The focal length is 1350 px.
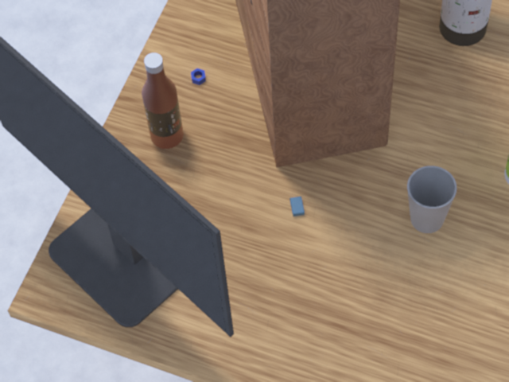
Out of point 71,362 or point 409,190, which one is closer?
point 409,190

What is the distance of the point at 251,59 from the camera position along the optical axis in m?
2.48

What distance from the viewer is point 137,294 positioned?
224.9 cm

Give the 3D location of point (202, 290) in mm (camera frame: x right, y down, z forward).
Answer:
(-78, 148, 2017)

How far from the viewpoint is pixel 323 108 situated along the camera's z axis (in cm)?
223.6

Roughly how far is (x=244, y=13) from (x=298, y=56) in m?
0.47

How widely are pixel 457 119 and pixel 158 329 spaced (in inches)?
25.82

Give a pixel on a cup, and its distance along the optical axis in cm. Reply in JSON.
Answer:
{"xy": [430, 193], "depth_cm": 229.1}

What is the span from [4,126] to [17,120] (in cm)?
10.4

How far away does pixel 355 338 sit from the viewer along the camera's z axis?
2205 millimetres

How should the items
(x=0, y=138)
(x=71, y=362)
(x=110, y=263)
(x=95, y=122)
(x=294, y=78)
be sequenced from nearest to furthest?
(x=95, y=122), (x=294, y=78), (x=110, y=263), (x=71, y=362), (x=0, y=138)

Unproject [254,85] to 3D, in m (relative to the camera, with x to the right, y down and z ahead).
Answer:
(-0.001, -0.193, 2.458)

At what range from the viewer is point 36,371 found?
3.17 m

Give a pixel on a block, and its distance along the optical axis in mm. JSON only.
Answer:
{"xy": [297, 206], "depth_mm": 2318}

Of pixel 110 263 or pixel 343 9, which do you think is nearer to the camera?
pixel 343 9

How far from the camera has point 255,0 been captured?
221.2 centimetres

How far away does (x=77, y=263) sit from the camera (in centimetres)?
228.2

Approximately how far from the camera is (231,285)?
89.03 inches

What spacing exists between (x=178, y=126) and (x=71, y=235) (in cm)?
26.6
